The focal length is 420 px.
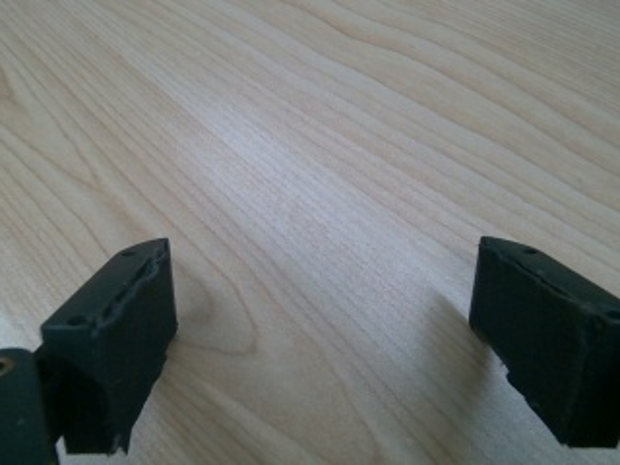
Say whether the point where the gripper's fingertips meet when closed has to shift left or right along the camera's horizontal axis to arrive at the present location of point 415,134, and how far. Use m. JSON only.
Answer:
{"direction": "right", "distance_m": 0.031}

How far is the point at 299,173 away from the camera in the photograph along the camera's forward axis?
0.421ft

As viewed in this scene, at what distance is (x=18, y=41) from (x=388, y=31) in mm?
141

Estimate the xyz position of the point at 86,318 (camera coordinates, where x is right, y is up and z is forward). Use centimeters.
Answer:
(-3.2, -1.2, 5.8)

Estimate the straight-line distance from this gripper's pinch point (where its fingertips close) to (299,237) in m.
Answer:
0.009

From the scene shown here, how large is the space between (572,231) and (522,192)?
1.7 centimetres

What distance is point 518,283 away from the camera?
77mm

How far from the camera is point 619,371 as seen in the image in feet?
0.206

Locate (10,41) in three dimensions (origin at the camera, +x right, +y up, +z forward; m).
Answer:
(-0.113, 0.072, 0.151)

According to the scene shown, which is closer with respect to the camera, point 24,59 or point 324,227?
point 324,227

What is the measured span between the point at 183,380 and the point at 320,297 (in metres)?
0.039

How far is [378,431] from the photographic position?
9.5cm

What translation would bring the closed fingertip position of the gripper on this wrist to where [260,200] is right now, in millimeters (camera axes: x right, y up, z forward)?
(-17, 16, 10)

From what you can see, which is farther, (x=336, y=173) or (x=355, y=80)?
(x=355, y=80)

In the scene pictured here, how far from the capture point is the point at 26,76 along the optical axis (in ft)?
0.468

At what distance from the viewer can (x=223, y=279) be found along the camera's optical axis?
0.110 metres

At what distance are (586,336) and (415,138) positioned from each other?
0.088 metres

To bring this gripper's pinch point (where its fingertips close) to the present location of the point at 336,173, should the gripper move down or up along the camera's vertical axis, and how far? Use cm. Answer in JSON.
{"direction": "up", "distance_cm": 2.4}

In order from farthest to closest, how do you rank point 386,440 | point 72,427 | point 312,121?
point 312,121, point 386,440, point 72,427

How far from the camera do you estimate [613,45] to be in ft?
0.553

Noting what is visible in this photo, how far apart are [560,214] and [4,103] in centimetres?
18.1

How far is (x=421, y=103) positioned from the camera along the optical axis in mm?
147

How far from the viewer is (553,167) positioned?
0.136 metres

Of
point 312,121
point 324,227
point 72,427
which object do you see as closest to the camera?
point 72,427

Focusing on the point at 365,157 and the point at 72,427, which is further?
the point at 365,157

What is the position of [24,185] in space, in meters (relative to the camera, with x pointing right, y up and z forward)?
(-0.085, 0.014, 0.120)

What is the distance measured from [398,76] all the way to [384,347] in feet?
0.322
